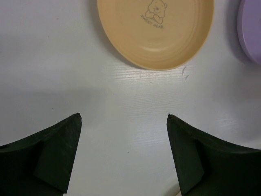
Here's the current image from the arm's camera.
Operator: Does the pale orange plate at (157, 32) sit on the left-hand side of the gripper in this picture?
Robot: no
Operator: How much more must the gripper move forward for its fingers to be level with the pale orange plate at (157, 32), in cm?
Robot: 17.9 centimeters
